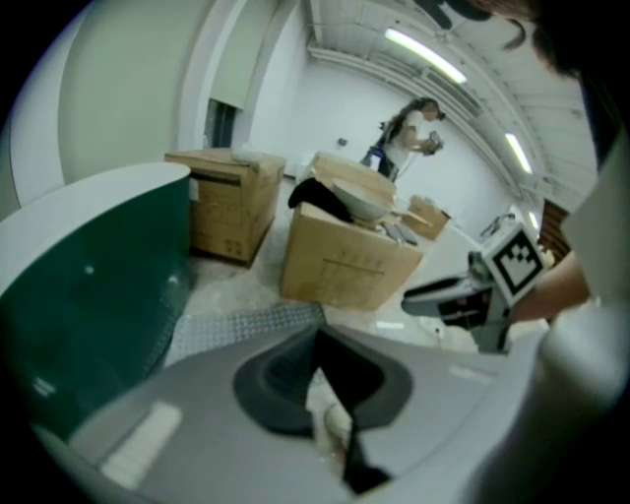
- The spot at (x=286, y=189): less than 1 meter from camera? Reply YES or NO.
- NO
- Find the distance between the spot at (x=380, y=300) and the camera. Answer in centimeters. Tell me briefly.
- The spot at (x=380, y=300) sits 73.1 centimeters from the camera.
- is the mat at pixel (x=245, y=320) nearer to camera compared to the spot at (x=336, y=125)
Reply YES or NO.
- YES
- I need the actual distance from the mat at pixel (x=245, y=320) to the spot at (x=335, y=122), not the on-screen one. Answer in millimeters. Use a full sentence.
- Taking depth into account, the mat at pixel (x=245, y=320) and the spot at (x=335, y=122) are 3281 millimeters apart.
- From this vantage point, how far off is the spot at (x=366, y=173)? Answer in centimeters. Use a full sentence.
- In this image, the depth of the spot at (x=366, y=173) is roughly 80.1 centimeters.
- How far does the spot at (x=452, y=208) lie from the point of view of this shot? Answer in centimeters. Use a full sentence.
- Looking through the camera, the spot at (x=452, y=208) is about 289.1 centimeters away.
